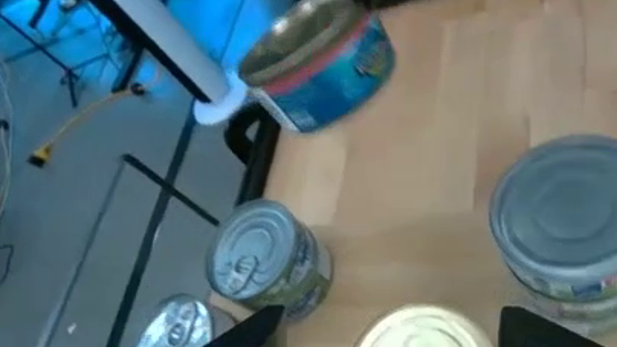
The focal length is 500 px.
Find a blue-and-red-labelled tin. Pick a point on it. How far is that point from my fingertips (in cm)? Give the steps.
Where the fingertips would meet: at (392, 334), depth ≈ 11.0 cm
Blue-and-red-labelled tin: at (316, 66), depth ≈ 24.8 cm
Forward = object depth − fingertip depth = 24.8 − 11.0 = 13.8 cm
Right of the fingertips ≈ -2.5 cm
Down from the fingertips ≈ -11.0 cm
Total distance = √(forward² + right² + down²) = √(13.8² + (-2.5)² + (-11.0)²) = 17.8 cm
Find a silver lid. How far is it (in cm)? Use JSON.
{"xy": [581, 194], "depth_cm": 25.9}
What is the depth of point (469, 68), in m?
0.513
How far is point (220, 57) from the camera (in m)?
2.452
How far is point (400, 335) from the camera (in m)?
0.278
